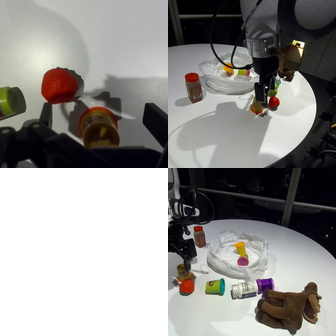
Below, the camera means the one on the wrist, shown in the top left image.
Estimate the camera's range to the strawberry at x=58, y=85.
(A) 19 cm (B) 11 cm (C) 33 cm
A
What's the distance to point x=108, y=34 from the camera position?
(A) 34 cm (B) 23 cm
B
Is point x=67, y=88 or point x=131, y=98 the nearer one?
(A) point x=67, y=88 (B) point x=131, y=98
A
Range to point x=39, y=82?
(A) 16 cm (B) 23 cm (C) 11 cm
B
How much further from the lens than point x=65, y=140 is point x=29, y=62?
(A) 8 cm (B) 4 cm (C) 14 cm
C
